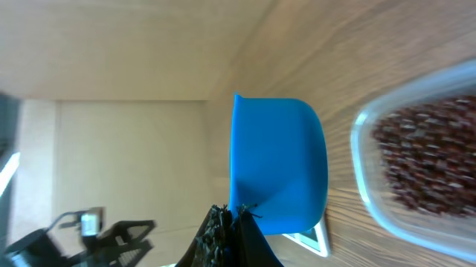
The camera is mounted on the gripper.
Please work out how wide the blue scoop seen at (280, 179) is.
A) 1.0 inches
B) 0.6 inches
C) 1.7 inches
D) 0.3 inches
C
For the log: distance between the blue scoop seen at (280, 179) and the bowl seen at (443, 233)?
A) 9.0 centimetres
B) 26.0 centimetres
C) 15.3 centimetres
C
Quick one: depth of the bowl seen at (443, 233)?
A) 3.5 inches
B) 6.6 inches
B
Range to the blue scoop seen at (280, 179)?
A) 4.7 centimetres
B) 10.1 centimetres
B
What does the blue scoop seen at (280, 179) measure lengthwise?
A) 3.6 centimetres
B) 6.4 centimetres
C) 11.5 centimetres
B
